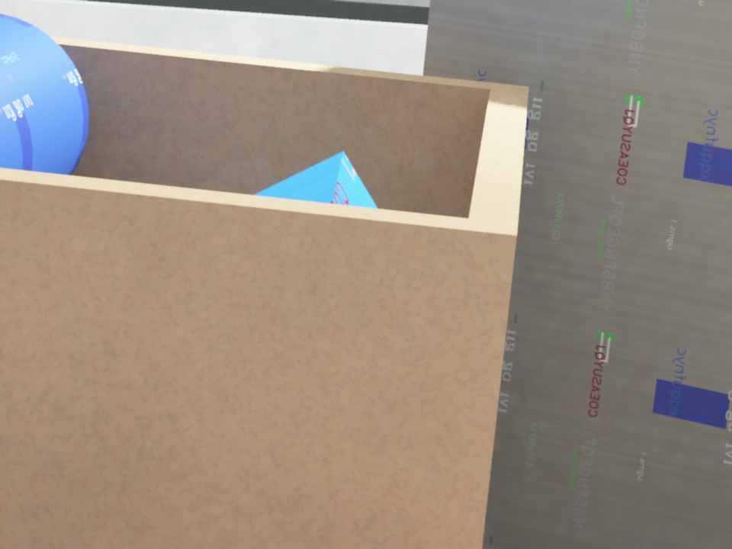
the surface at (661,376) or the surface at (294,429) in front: The surface at (294,429).
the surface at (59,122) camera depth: 69.1 centimetres.
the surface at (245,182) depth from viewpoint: 75.4 centimetres.
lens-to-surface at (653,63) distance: 74.9 centimetres.
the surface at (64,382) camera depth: 57.6 centimetres.
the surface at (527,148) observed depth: 77.3 centimetres.
